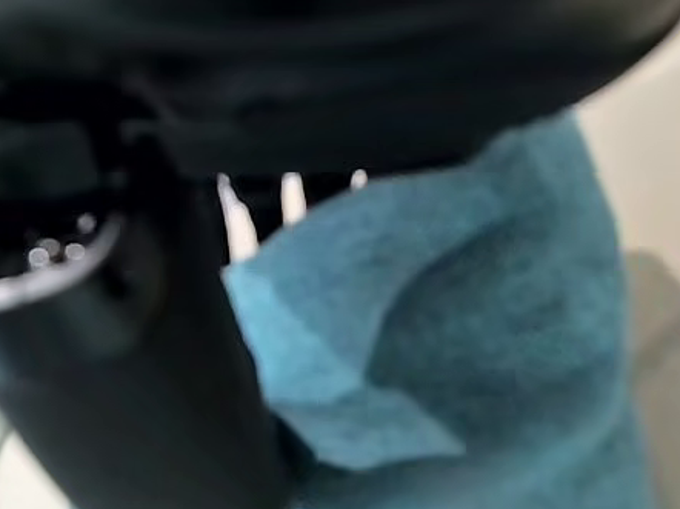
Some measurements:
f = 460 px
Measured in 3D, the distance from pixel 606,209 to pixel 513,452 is 2.2 inches.
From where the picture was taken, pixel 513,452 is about 4.0 inches away.
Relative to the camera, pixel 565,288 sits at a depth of 4.0 inches.
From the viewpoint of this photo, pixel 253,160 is 2.4 inches away.
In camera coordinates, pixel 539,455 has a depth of 4.1 inches.
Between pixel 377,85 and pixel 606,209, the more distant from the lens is pixel 606,209.
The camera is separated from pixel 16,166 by 2.2 inches.
